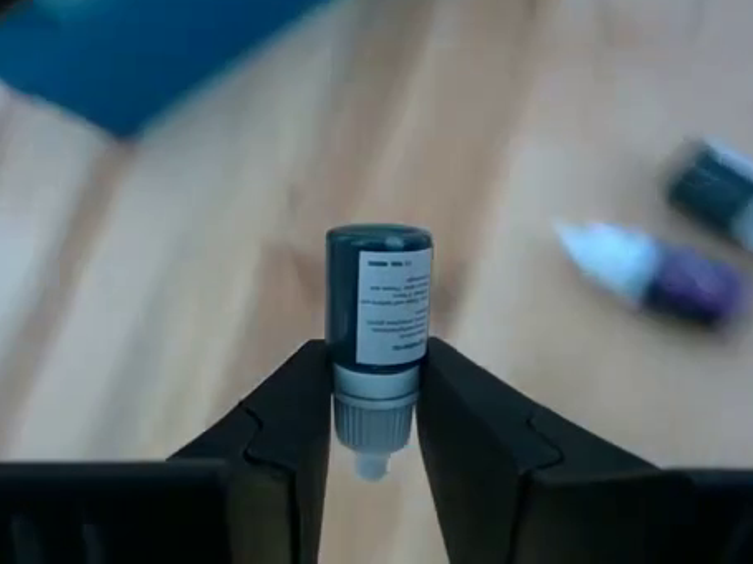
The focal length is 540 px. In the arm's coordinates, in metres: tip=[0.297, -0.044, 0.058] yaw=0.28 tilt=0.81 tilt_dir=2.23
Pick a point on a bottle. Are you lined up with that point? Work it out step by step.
Bottle: at (381, 255)
Where the gripper would land if lowered vertically: (377, 364)
Offset right in the picture ≈ 0.009 m
Offset up in the picture ≈ 0.012 m
Picture right, in the arm's axes = (cos(yaw), sin(yaw)) = (cos(0.28), sin(0.28)) = (0.961, 0.276)
Picture up, in the arm's axes = (-sin(yaw), cos(yaw)) = (-0.276, 0.961)
Move = offset right · picture right + offset up · picture up = 0.009 · (0.961, 0.276) + 0.012 · (-0.276, 0.961) = (0.005, 0.014) m
Goal = tip + move = (0.297, -0.044) + (0.005, 0.014) = (0.302, -0.030) m
Distance to move = √(0.005² + 0.014²) = 0.015 m
Lined up (within 0.02 m)? 0.015 < 0.02, so yes
